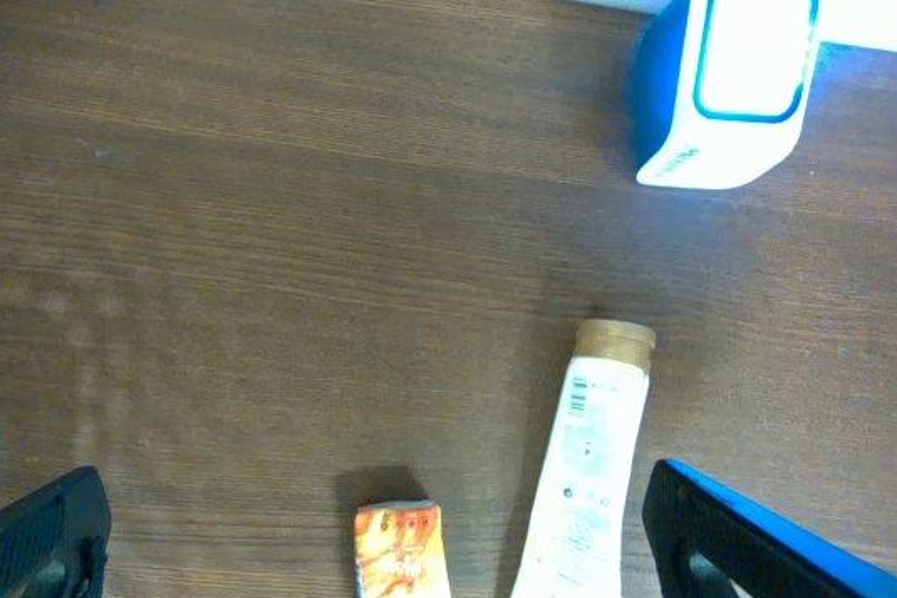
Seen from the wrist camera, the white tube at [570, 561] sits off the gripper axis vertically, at 0.222 m down.
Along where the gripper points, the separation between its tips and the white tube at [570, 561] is 0.162 m.
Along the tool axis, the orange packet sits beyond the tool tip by 0.150 m.
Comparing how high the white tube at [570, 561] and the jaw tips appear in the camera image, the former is lower.
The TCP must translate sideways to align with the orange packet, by 0.014 m right.
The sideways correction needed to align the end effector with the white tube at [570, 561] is 0.119 m right.
